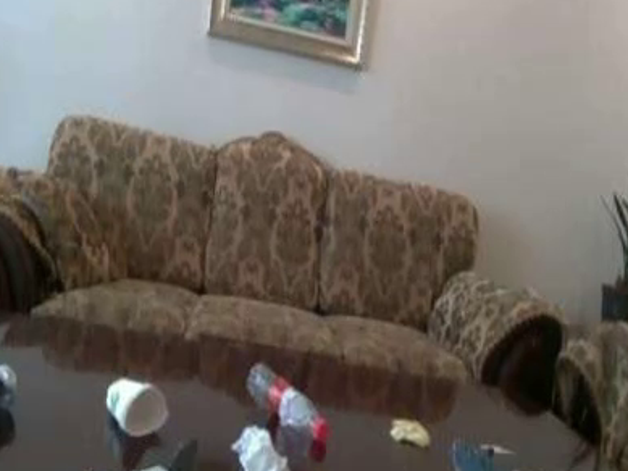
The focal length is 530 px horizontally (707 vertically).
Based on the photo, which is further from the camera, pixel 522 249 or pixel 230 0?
pixel 522 249

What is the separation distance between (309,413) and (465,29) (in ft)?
7.608

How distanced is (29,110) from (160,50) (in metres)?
0.703

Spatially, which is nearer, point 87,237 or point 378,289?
point 87,237

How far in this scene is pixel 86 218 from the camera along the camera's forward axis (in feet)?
6.994

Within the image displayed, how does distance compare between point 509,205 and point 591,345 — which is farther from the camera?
point 509,205

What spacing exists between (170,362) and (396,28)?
2.071 metres

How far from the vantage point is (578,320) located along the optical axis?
298.2 centimetres

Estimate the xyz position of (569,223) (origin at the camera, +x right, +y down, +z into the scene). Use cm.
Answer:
(144.1, -4.8, 303.2)

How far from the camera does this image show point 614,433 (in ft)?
5.609

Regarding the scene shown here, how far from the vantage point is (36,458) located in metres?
0.776

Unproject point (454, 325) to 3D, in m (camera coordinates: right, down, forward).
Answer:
(0.609, 0.294, 2.295)

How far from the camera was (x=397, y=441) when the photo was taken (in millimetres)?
1096

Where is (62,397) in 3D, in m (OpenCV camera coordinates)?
(-0.490, 0.236, 0.987)

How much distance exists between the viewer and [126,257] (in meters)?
2.378

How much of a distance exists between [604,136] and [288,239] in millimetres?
1879

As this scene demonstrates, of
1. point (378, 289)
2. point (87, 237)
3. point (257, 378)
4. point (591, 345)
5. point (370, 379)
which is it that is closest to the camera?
point (257, 378)

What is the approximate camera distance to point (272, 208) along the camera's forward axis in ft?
8.283

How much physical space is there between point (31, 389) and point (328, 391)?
26.37 inches

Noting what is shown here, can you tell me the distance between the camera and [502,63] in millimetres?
2950

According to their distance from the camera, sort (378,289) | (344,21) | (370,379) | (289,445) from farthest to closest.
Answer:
(344,21) → (378,289) → (370,379) → (289,445)

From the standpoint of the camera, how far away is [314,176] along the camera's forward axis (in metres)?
2.593

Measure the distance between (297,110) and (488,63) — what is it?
3.474 ft
